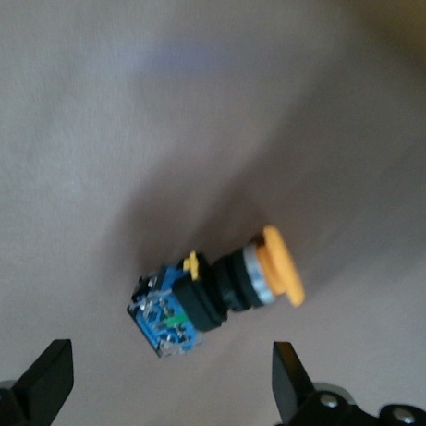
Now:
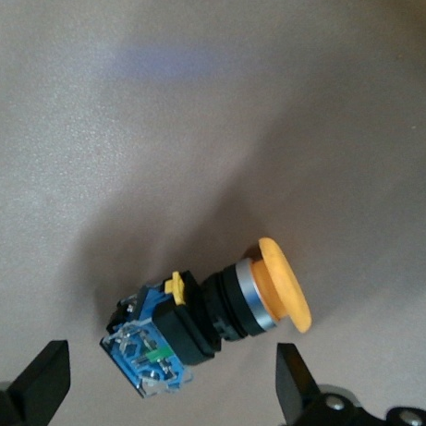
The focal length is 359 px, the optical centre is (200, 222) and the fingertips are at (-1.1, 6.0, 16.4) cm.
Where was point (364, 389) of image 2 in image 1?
[356, 355]
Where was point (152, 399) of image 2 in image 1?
[168, 359]
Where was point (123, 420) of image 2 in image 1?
[139, 381]
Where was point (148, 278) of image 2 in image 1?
[168, 256]
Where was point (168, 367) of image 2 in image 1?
[182, 332]
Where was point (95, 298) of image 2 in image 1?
[123, 271]
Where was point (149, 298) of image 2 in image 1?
[168, 274]
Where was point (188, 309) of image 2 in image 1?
[202, 283]
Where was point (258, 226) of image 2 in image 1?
[263, 216]
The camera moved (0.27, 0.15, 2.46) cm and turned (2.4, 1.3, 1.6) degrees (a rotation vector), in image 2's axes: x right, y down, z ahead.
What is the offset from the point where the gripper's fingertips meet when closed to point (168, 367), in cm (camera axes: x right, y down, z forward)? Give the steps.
Match in image 1: (182, 332)
Lens distortion: small
Without the rotation = (182, 332) rotated by (-2.4, -1.3, -1.6) degrees = (177, 349)
Shift in y = 349 - 367 = -18 px
Pixels from centre = 349 - 222 = 127 px
Depth = (focal length · move down - pixels from centre · move ahead) / shift = (359 · 0.15 - 127 · 2.46) / (-18) = (53.85 - 312.42) / (-18) = -258.57 / (-18) = 14.4 cm
Right of the camera = (x - centre x) · depth / focal length = (168 - 200) · 14.4 / 359 = -1.3 cm
Down from the camera = (y - centre y) · depth / focal length = (367 - 222) · 14.4 / 359 = 5.8 cm
From the fingertips = (right, down, depth) - fingertips = (-1.3, 5.8, 14.4) - (-1.1, 6.0, 16.4) = (-0.2, -0.2, -2.0) cm
Between the fingers? yes
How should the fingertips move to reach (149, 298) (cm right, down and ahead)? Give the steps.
Match in image 1: (168, 274)
Lens distortion: small, but the point shifts too little to triangulate reliably
Estimated depth ≈ 14.8 cm
Right of the camera = (x - centre x) · depth / focal length = (149 - 200) · 14.8 / 359 = -2.1 cm
Down from the camera = (y - centre y) · depth / focal length = (298 - 222) · 14.8 / 359 = 3.1 cm
From the fingertips = (right, down, depth) - fingertips = (-2.1, 3.1, 14.8) - (-1.1, 6.0, 16.4) = (-1.0, -2.9, -1.6) cm
Between the fingers? no
